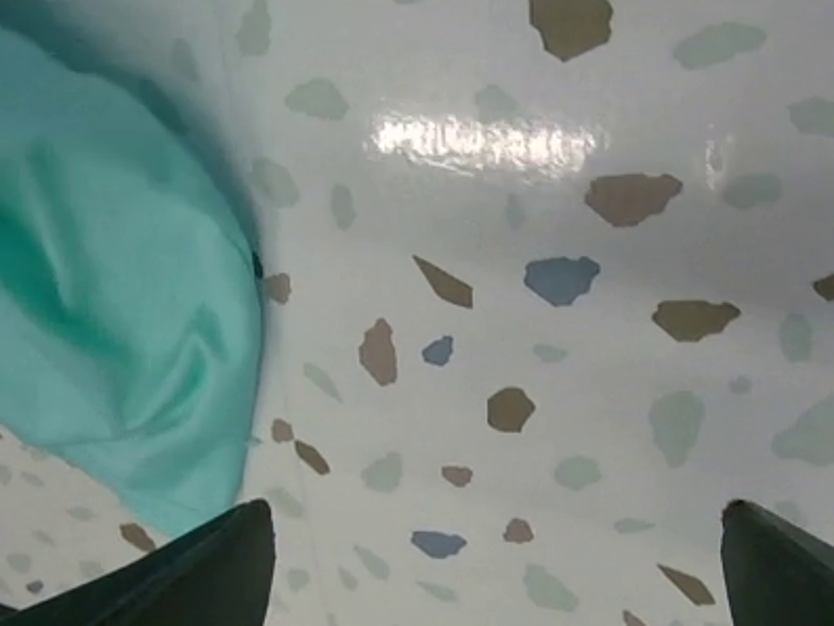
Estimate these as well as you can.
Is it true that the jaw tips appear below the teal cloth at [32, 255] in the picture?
yes

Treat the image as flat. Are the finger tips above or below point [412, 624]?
above

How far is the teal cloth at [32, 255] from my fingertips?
0.166 meters

